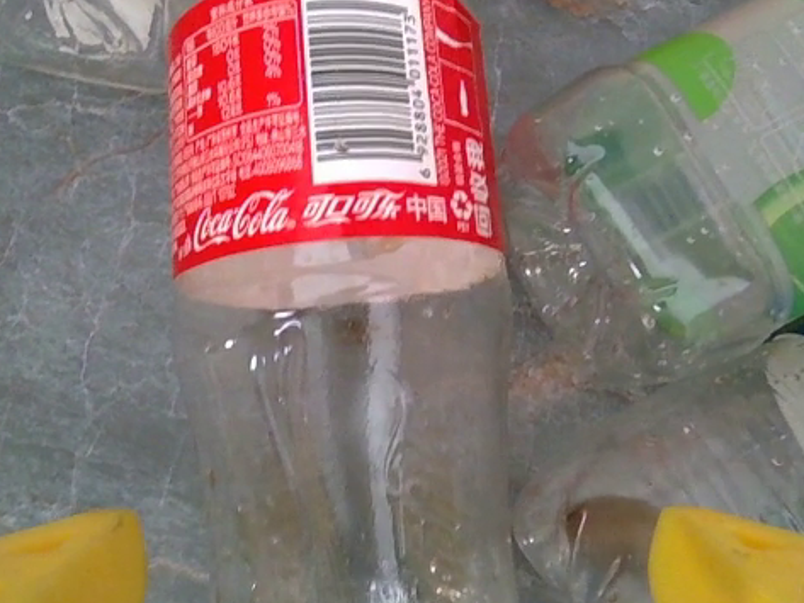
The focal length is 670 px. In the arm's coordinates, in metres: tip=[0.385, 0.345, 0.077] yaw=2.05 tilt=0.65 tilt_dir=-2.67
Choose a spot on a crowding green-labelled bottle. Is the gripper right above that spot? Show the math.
Crowding green-labelled bottle: pixel (730, 213)
Where the gripper would land: (395, 496)
Error right in the picture ≈ 0.054 m
Error up in the picture ≈ 0.049 m
Picture right, in the arm's axes = (cos(yaw), sin(yaw)) = (cos(2.05), sin(2.05)) = (-0.461, 0.887)
Picture up, in the arm's axes = (-sin(yaw), cos(yaw)) = (-0.887, -0.461)
Move = error right × picture right + error up × picture up = 0.054 × (-0.461, 0.887) + 0.049 × (-0.887, -0.461) = (-0.068, 0.025) m
Goal = tip + move = (0.385, 0.345) + (-0.068, 0.025) = (0.317, 0.370) m
Distance to move = √((-0.068)² + 0.025²) = 0.072 m
Lined up (within 0.02 m)? 0.072 ≥ 0.02, so no
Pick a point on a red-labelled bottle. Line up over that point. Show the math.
Red-labelled bottle: pixel (340, 126)
Where the gripper would land: (395, 496)
Error right in the picture ≈ -0.008 m
Error up in the picture ≈ 0.060 m
Picture right, in the arm's axes = (cos(yaw), sin(yaw)) = (cos(2.05), sin(2.05)) = (-0.461, 0.887)
Picture up, in the arm's axes = (-sin(yaw), cos(yaw)) = (-0.887, -0.461)
Move = error right × picture right + error up × picture up = -0.008 × (-0.461, 0.887) + 0.060 × (-0.887, -0.461) = (-0.050, -0.035) m
Goal = tip + move = (0.385, 0.345) + (-0.050, -0.035) = (0.335, 0.310) m
Distance to move = √((-0.050)² + (-0.035)²) = 0.061 m
Lined up to begin with (within 0.02 m)? 0.061 ≥ 0.02, so no
